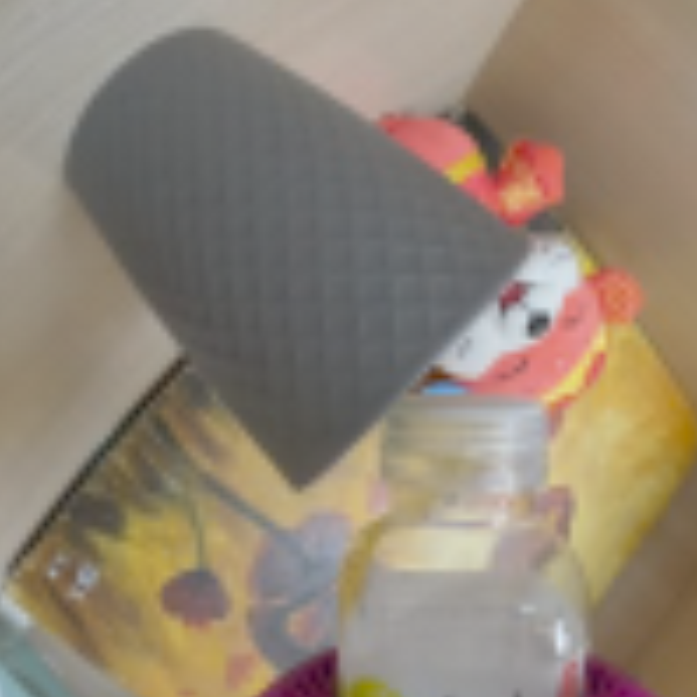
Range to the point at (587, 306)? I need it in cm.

37.8 cm.

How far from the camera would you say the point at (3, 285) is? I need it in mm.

161 mm from the camera.

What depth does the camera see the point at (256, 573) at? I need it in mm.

405 mm.

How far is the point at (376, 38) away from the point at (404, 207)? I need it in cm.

~16.1 cm

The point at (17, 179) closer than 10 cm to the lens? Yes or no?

no

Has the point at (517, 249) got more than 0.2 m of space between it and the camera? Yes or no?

no

